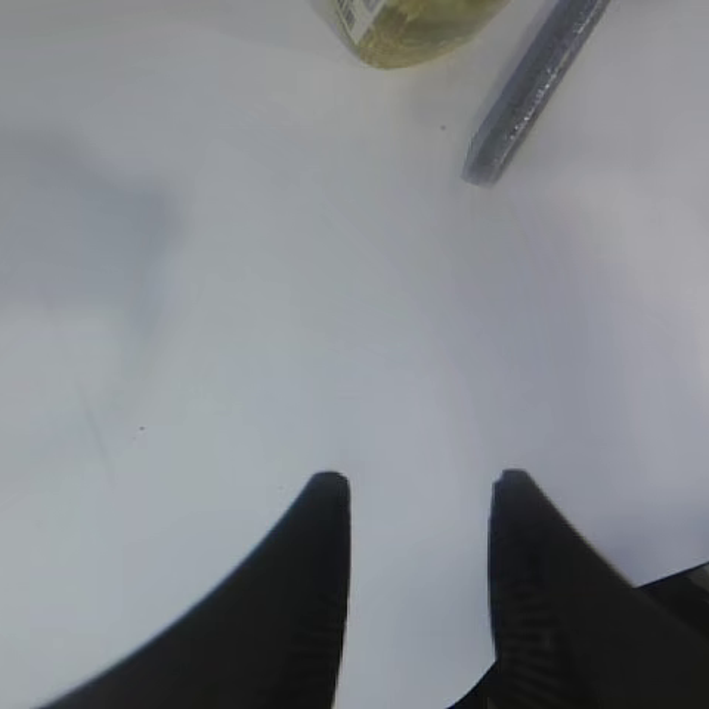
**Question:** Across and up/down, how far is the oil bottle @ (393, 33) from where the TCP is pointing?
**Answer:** 0.9 centimeters left and 7.8 centimeters up.

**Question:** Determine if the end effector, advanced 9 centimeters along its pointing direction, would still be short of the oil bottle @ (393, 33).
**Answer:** yep

